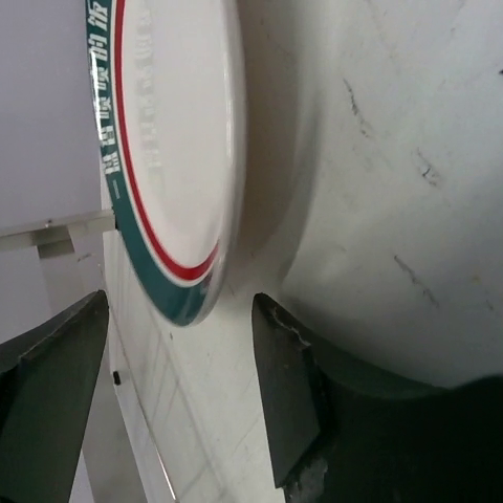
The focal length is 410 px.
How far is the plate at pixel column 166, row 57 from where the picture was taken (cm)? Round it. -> 19
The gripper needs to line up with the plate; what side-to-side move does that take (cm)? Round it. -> left by 1
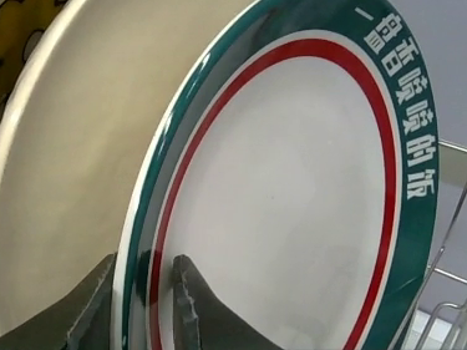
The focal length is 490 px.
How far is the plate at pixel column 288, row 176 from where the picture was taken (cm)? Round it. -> 19
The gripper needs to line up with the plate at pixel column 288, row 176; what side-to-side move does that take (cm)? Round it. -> right by 5
